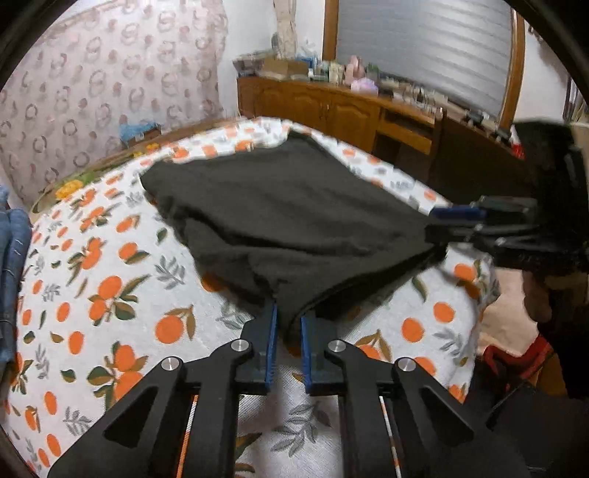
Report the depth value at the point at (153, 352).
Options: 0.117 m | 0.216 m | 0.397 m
0.117 m
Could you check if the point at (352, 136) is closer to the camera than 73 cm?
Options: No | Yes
No
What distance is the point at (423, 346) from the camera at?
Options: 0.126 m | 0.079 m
0.126 m
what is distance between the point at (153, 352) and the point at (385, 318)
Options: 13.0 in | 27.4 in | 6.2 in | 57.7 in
6.2 in
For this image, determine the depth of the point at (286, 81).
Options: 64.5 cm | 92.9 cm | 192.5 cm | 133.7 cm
133.7 cm
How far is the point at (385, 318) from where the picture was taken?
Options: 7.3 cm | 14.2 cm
14.2 cm
